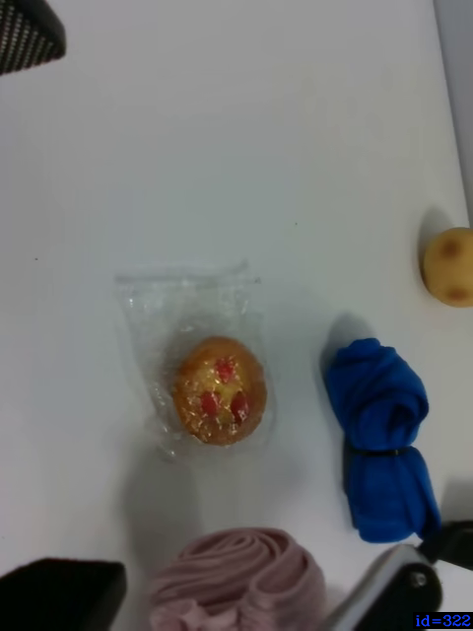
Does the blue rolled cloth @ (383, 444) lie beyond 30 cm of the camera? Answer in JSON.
{"estimate": true}
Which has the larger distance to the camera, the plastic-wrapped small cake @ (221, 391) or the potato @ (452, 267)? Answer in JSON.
{"estimate": "potato"}
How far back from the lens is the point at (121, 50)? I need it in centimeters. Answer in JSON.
{"estimate_cm": 37.7}
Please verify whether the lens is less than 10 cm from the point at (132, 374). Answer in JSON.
{"estimate": false}
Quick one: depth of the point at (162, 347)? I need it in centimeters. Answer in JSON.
{"estimate_cm": 37.8}
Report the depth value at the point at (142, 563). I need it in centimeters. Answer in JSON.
{"estimate_cm": 35.8}
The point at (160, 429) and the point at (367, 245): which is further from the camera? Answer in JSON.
{"estimate": "point at (367, 245)"}
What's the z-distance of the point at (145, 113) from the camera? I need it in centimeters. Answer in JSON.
{"estimate_cm": 38.5}
